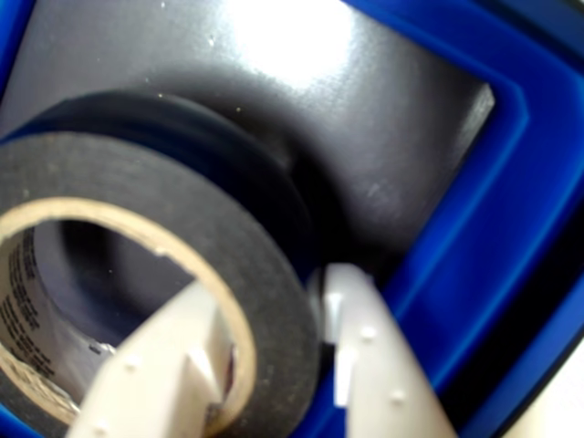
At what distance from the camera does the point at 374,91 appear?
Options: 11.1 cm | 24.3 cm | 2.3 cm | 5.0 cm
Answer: 11.1 cm
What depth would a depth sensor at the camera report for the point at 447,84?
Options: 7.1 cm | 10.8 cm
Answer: 10.8 cm
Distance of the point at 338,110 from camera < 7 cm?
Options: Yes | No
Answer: No
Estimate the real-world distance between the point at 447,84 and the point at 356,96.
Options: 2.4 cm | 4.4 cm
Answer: 4.4 cm
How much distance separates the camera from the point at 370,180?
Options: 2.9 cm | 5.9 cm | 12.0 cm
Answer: 12.0 cm
